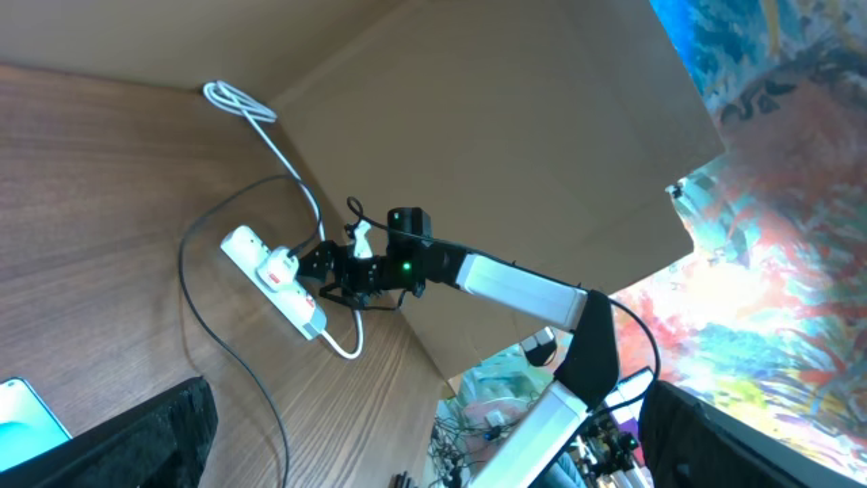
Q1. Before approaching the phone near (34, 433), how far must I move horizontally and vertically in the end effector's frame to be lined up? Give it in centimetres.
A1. 30.2 centimetres to the left / 20.0 centimetres down

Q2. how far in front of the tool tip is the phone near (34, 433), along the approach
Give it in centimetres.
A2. ~16.1 centimetres

